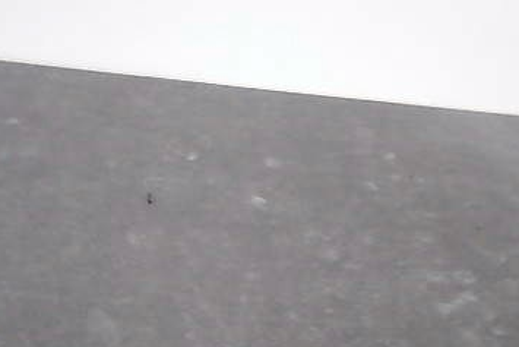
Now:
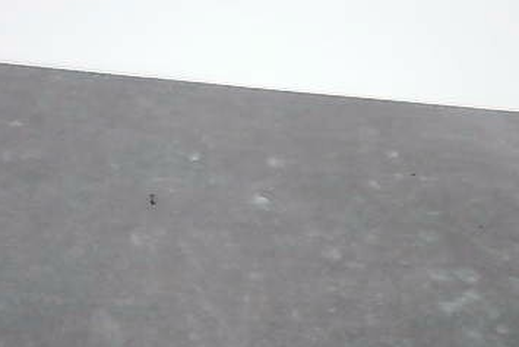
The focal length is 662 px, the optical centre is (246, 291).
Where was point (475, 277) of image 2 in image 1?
[472, 279]
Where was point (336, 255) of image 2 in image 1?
[334, 256]
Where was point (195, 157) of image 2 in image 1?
[192, 156]
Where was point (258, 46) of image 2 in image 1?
[255, 46]
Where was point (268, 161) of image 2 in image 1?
[265, 162]
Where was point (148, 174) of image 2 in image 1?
[145, 174]
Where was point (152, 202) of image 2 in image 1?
[150, 202]
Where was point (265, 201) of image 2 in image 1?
[262, 201]
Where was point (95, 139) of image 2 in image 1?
[93, 138]
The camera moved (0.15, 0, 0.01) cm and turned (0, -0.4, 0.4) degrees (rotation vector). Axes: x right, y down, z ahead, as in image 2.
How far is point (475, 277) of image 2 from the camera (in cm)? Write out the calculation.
In image 1: (472, 279)
Lens distortion: small
With the camera's turn undone = (472, 279) rotated by (0, 0.4, -0.4) degrees = (477, 277)
Disparity in x = 477 - 475 = 2 px, too small to triangulate
Depth by eye ≈ 42.5 cm
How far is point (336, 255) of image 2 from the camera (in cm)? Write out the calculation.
In image 1: (334, 256)
Lens distortion: small
With the camera's turn undone = (334, 256) rotated by (0, 0.4, -0.4) degrees = (338, 255)
Disparity in x = 338 - 336 = 2 px, too small to triangulate
Depth by eye ≈ 42.8 cm
